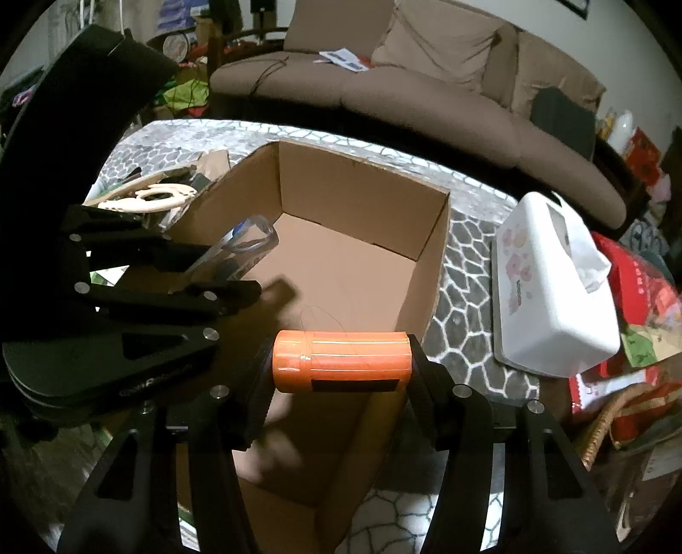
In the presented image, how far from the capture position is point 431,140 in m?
0.73

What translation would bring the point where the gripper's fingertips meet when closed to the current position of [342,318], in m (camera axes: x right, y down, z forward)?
(0.002, 0.000, 0.091)

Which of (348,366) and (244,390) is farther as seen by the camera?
(348,366)

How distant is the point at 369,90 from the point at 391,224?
28.69 inches

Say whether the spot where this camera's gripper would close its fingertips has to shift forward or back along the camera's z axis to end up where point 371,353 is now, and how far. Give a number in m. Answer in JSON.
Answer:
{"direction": "back", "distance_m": 0.029}

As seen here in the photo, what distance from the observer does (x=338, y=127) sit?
0.83 metres

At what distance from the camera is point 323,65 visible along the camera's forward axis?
2.516 feet

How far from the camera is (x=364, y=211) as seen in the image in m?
0.24

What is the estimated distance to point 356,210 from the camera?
241 mm

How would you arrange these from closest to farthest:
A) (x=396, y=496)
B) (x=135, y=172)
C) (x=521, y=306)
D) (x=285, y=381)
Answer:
(x=285, y=381), (x=396, y=496), (x=521, y=306), (x=135, y=172)

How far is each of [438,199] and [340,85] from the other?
0.79 m

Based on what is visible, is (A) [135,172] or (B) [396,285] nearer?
(B) [396,285]

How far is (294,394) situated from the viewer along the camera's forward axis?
0.18m

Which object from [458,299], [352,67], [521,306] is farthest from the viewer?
[352,67]

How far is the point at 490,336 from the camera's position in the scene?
0.22m

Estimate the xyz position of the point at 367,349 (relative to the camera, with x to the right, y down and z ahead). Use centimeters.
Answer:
(1.1, 3.0, 10.1)

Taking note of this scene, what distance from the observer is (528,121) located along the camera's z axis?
2.668ft

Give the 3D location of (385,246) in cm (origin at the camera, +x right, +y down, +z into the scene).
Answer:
(4.7, -2.9, 26.1)

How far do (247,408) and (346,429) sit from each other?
5.04 inches

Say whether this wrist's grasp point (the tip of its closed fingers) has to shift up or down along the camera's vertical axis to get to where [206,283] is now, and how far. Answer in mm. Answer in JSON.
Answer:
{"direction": "up", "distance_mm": 32}

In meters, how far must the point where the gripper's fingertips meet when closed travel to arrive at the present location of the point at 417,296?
0.08

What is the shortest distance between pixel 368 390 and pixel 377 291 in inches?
5.66

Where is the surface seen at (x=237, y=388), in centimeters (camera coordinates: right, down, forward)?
(-3.3, 3.7, 7.6)

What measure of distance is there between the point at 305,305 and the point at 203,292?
0.12 m

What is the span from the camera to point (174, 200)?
0.21 m

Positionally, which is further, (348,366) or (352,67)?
(352,67)

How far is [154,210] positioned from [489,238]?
38.9cm
